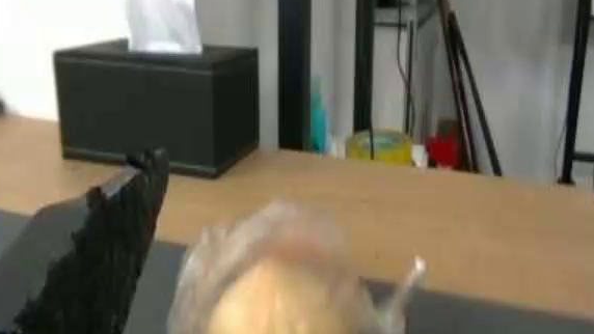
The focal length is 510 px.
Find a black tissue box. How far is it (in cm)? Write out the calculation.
Position in the image: (126, 102)
Edge pixels: (58, 102), (257, 114)
Apparent size = sqrt((257 - 58)^2 + (114 - 102)^2) = 199 px
Physical size ≈ 22.3 cm
Depth = focal length * physical size / apparent size = 510 * 22.3 / 199 = 57.2 cm
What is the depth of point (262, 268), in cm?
24.7
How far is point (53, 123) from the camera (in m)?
0.707
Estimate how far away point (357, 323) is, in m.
0.268
